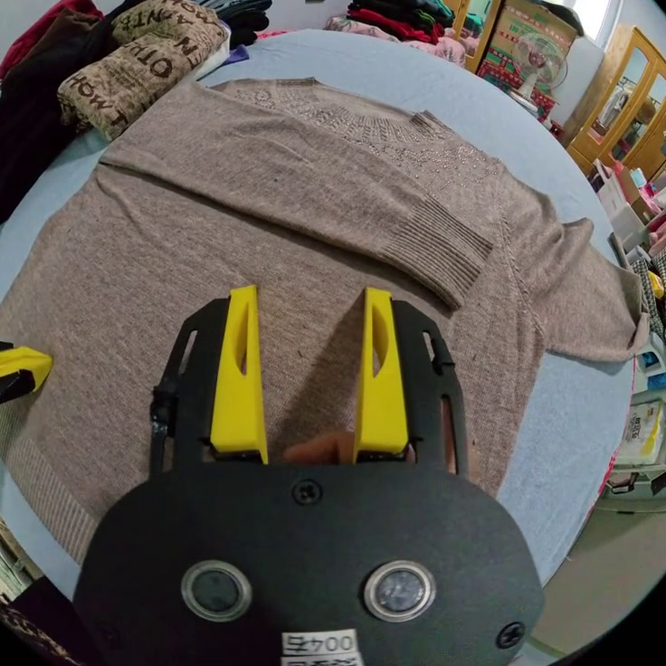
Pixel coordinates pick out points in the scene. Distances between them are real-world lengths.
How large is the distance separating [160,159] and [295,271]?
196 millimetres

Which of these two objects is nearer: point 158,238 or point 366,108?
point 158,238

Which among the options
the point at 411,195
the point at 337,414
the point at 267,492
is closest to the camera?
the point at 267,492

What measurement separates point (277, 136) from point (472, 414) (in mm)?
287

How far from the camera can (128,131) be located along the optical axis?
0.571ft

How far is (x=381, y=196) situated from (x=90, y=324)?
0.25m

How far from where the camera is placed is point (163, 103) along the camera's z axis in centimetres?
19.2

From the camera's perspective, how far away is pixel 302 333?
15.1cm

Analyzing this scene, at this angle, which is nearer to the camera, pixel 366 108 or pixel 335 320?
pixel 335 320

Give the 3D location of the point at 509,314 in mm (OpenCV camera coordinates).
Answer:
(138, -10, 169)

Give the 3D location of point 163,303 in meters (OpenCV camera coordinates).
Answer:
(-0.115, -0.017, 0.145)

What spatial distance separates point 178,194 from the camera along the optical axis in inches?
6.67

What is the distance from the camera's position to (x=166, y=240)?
0.16 metres

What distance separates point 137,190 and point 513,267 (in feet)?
1.15

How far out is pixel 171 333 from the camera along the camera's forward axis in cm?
14.2

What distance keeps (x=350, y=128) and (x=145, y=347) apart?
28.0cm

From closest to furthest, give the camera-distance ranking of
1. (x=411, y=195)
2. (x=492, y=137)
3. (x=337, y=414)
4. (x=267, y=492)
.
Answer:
(x=267, y=492) < (x=337, y=414) < (x=411, y=195) < (x=492, y=137)

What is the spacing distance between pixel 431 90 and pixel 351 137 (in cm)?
25.7

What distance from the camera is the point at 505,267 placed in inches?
7.09

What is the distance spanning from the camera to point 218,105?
20.6cm

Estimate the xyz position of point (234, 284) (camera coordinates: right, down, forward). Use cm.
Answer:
(-6.4, -3.1, 15.4)

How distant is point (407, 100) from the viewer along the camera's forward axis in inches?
9.92

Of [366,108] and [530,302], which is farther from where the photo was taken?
[366,108]
